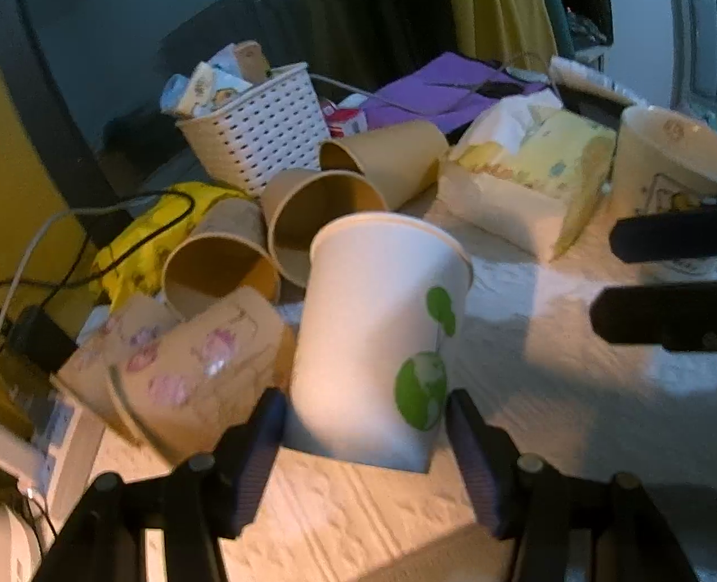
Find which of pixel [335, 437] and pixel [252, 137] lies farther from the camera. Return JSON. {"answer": "pixel [252, 137]"}
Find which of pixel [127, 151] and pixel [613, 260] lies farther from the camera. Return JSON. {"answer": "pixel [127, 151]"}
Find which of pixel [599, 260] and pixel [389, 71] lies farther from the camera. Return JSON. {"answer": "pixel [389, 71]"}
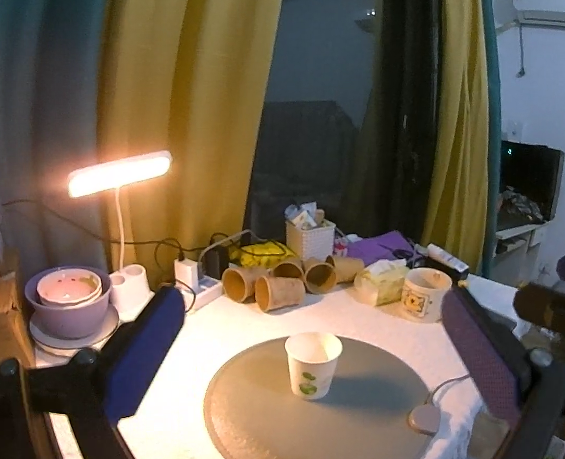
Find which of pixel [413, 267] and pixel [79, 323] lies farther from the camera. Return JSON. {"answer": "pixel [413, 267]"}
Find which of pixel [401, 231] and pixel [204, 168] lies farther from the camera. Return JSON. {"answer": "pixel [401, 231]"}
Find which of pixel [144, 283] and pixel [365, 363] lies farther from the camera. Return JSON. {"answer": "pixel [144, 283]"}
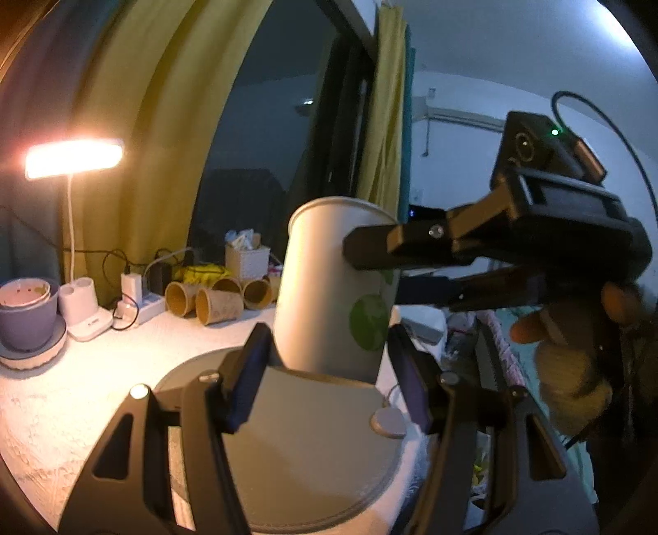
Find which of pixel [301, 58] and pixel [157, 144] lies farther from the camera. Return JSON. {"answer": "pixel [301, 58]"}
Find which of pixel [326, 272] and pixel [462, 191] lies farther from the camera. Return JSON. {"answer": "pixel [462, 191]"}
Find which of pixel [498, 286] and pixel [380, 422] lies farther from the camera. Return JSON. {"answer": "pixel [380, 422]"}
